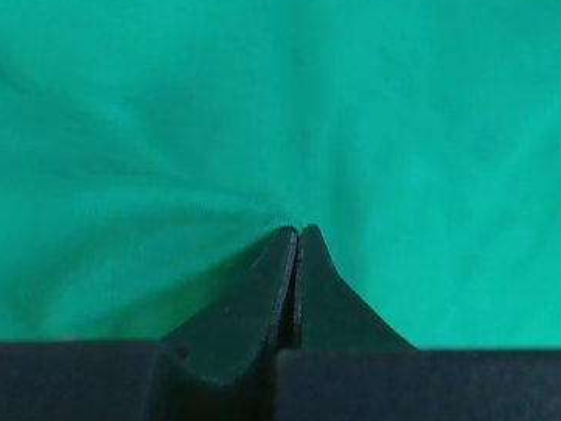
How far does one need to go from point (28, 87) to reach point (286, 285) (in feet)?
0.474

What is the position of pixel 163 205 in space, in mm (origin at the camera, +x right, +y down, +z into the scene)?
(-43, -2, 231)

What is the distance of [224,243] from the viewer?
0.242 m

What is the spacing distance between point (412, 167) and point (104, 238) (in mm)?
132

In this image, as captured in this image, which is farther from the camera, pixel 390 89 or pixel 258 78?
pixel 390 89

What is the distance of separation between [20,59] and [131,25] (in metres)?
0.038

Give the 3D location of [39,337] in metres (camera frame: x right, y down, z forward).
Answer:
(-0.085, 0.045, 0.225)

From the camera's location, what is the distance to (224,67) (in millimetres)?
230

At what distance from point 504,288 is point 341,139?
12.0 centimetres

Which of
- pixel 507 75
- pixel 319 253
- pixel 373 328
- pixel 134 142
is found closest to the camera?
pixel 373 328

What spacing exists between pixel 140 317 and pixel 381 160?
117 millimetres

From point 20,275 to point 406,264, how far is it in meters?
0.157

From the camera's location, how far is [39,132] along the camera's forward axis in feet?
0.695

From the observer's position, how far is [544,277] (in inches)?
12.18

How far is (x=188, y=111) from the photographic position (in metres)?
0.229

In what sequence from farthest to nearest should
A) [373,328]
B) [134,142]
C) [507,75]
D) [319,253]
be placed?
[507,75], [134,142], [319,253], [373,328]

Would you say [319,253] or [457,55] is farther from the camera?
[457,55]

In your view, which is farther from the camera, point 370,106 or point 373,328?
point 370,106

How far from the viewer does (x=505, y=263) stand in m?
0.298

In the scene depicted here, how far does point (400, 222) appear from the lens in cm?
27.0

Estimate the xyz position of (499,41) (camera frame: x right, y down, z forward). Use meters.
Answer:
(0.103, -0.080, 0.274)

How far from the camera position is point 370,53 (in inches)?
9.87

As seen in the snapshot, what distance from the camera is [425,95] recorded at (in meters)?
0.264
